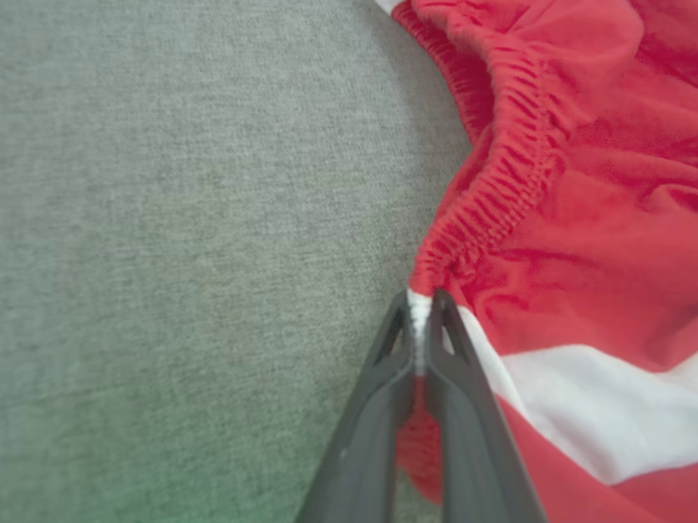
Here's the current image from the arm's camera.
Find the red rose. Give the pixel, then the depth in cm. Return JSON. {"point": null, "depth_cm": null}
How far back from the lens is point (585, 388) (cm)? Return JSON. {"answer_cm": 9.7}
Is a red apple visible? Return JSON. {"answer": false}
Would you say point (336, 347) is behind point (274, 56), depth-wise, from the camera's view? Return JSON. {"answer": false}
